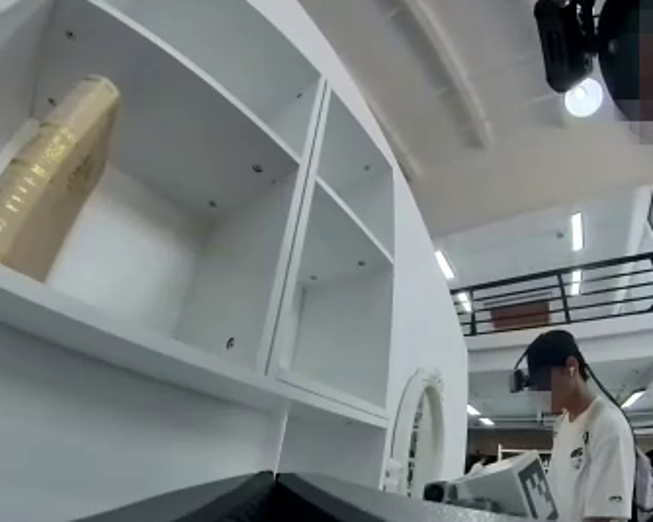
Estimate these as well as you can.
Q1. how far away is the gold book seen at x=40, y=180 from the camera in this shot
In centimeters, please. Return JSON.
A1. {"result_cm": 17.1}

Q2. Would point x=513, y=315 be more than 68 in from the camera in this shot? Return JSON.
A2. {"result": true}

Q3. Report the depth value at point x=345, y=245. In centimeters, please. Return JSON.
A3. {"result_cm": 58.0}

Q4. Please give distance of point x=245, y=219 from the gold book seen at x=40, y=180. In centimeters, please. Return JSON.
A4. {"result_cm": 31.0}

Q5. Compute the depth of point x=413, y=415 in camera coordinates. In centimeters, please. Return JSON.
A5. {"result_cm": 100.9}

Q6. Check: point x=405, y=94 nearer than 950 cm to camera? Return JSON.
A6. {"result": true}

